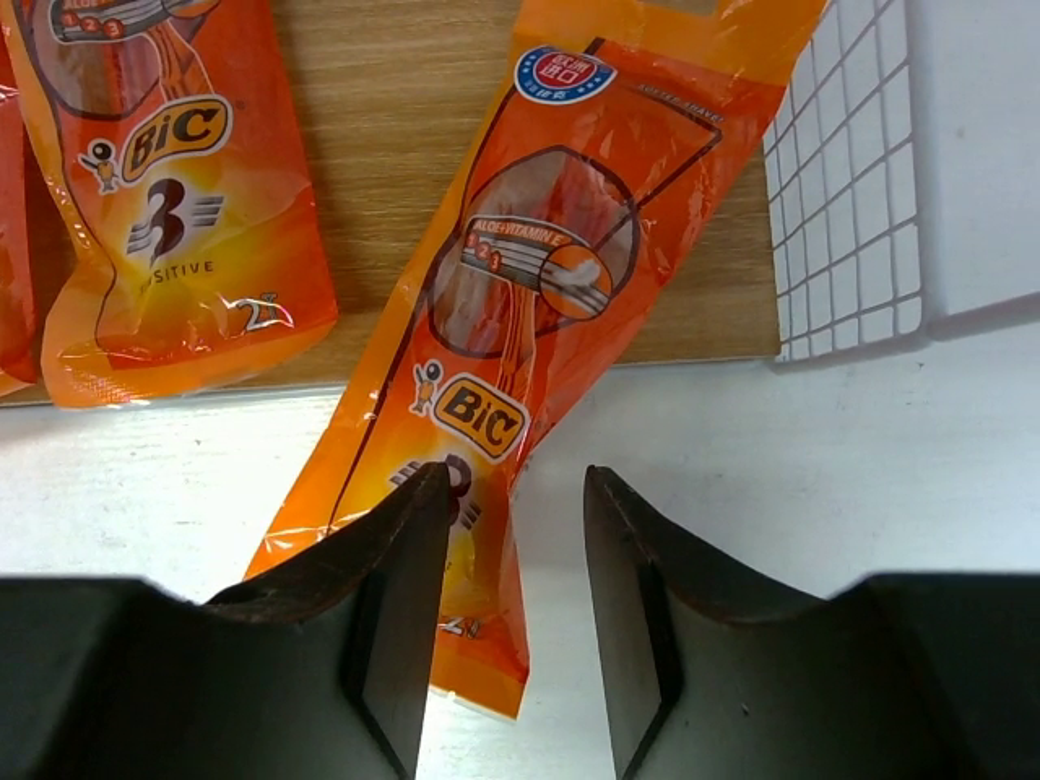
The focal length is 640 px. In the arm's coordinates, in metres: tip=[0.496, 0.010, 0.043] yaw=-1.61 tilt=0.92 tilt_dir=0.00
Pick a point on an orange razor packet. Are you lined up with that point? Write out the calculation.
Orange razor packet: pixel (156, 104)
Spot straight below the gripper: (504, 468)
Offset right in the image: about -0.088 m
Offset up in the image: about 0.089 m
Image right, in the arm's axes = (cos(yaw), sin(yaw)) = (cos(-1.61), sin(-1.61)) = (-0.039, -0.999)
Image up, in the arm's axes = (-sin(yaw), cos(yaw)) = (0.999, -0.039)
Move = offset right * image right + offset up * image up = -0.088 * (-0.039, -0.999) + 0.089 * (0.999, -0.039) = (0.092, 0.084) m
Target = tip + move = (0.496, 0.010) + (0.092, 0.084) = (0.588, 0.094) m
Length of the move = sqrt(0.092^2 + 0.084^2) = 0.125 m
Lined up (within 0.02 m)? 0.125 >= 0.02, so no
